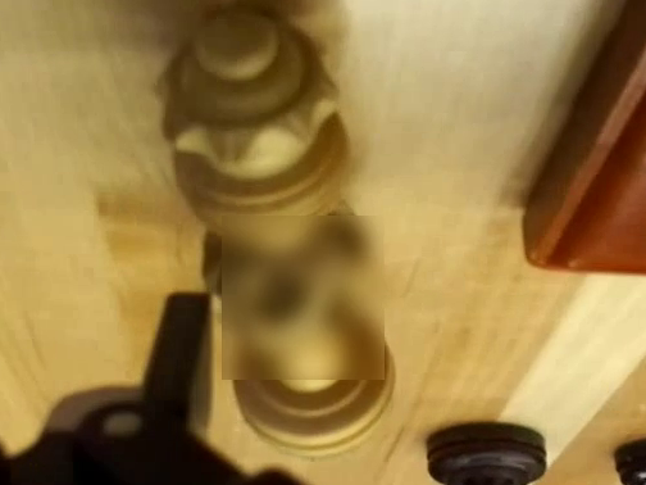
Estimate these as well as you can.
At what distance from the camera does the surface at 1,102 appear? About 0.144 m.
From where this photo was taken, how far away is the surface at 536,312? About 0.204 m.
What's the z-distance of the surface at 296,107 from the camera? About 0.126 m.
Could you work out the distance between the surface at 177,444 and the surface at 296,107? About 0.047 m.
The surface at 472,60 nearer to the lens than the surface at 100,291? Yes.
